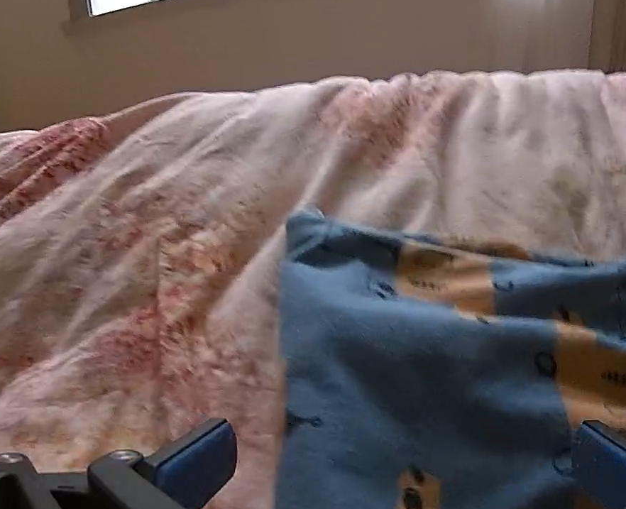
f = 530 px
For the surface at 399,156 and the surface at 62,449, whose distance to the camera is larger?
The surface at 399,156
I need to know which of the surface at 22,174 and the surface at 62,66 is farther from the camera.
The surface at 62,66
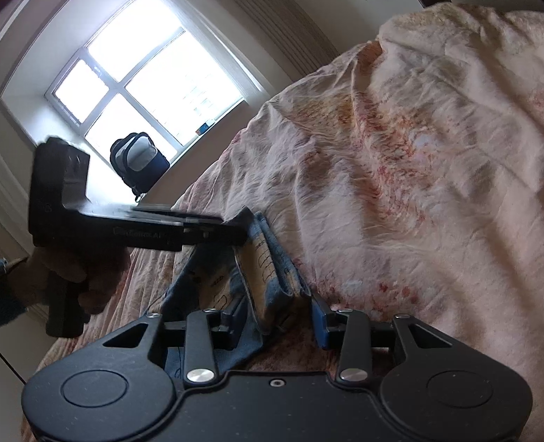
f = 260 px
I need to know which of the surface at 154,57 and the surface at 213,130 is farther from the camera.
The surface at 154,57
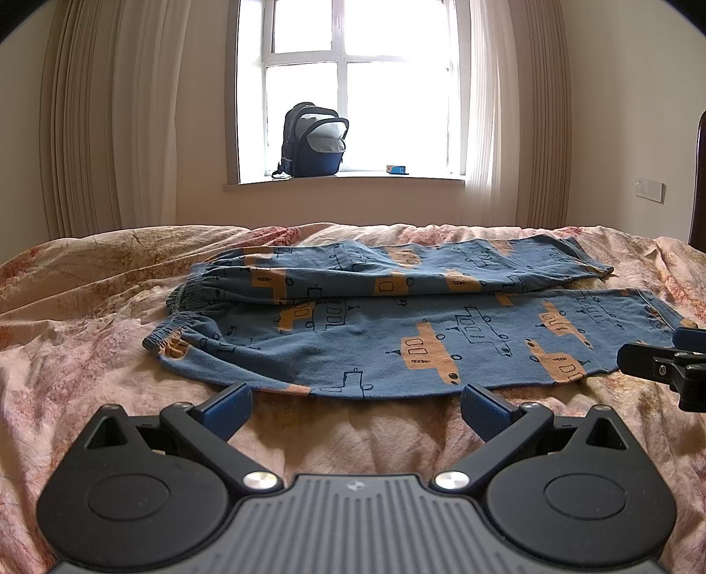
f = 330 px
I need to know which of the surface at 554,154 and the surface at 257,272 is farther from the camera.
The surface at 554,154
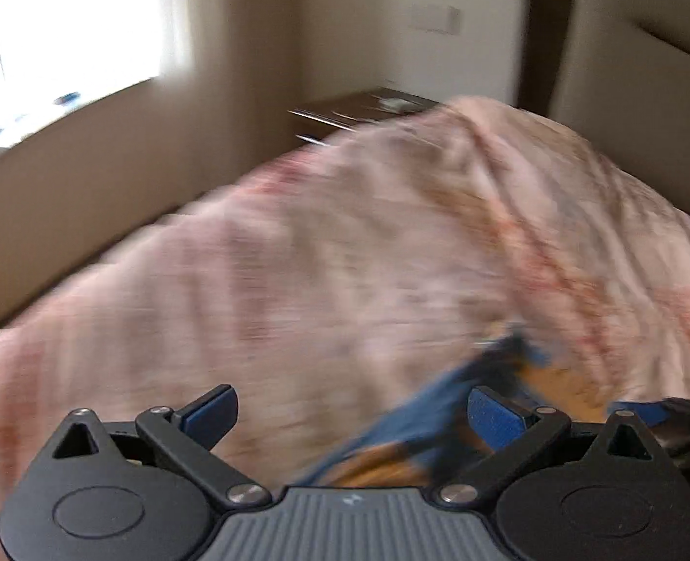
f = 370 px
I need to know which of the surface at 429,86 and the surface at 162,335 is farther from the camera.
The surface at 429,86
